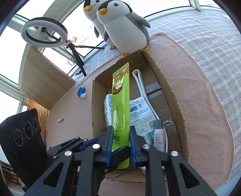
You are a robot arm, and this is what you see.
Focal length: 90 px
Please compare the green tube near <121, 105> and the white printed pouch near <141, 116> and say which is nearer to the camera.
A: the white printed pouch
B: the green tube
B: the green tube

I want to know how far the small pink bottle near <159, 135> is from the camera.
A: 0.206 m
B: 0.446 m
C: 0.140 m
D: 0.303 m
C: 0.140 m

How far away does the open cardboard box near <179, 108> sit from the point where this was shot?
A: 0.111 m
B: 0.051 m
A: 0.111 m

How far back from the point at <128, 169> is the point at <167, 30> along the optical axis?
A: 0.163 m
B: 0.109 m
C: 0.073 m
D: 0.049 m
C: 0.073 m

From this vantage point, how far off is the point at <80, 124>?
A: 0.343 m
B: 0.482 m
A: 0.343 m

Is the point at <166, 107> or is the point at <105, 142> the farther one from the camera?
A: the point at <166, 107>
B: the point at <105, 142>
A: the point at <166, 107>

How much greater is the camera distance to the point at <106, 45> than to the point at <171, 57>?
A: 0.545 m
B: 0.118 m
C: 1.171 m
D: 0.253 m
D: 0.253 m

